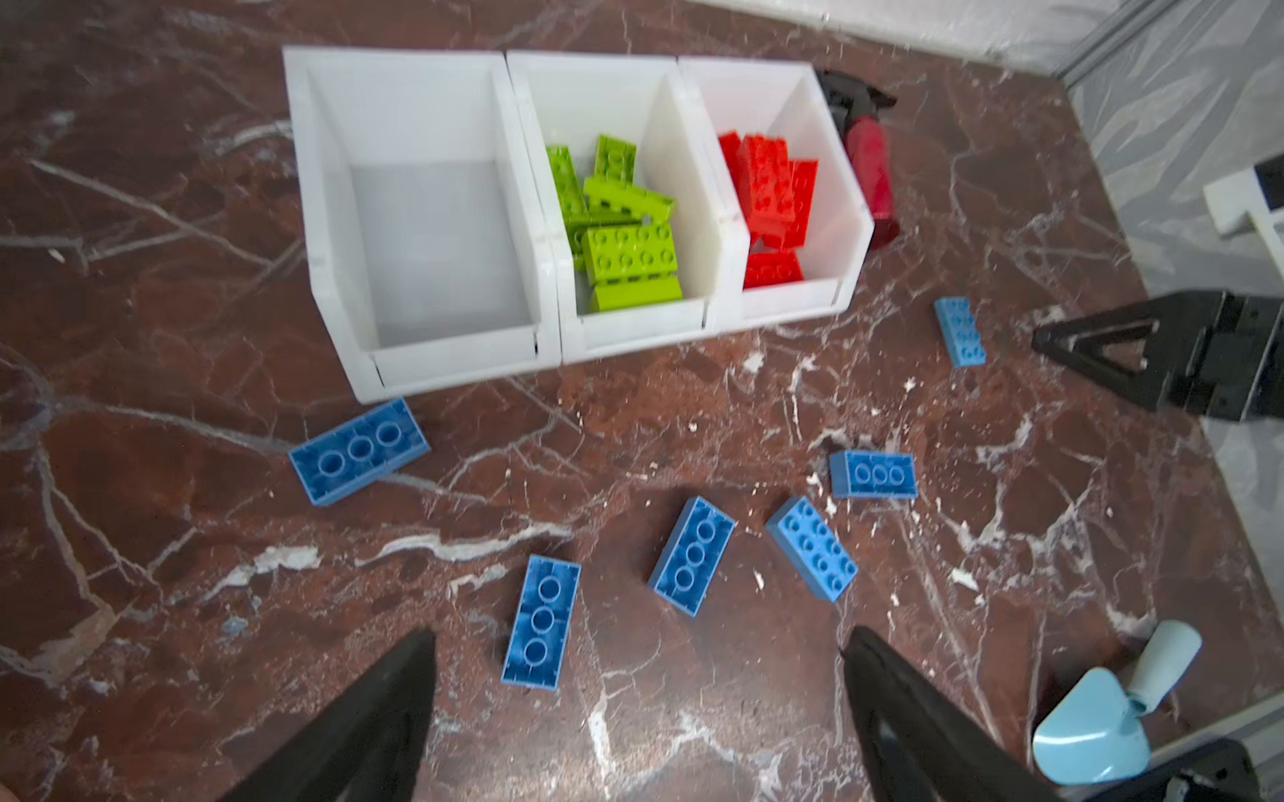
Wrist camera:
> Does the containers located at [321, 208] come after or before the image centre in a right-to-left scan?
a. after b. before
a
> Would a line sliding down from the top of the photo reach the studs-up brick located at [812, 549] before the lime green legos located at [628, 237]?
a. yes b. no
b
> If the camera rolled a full turn around its lens axis, which side of the image would the containers located at [321, 208] be on, left or right?
a. left b. right
a
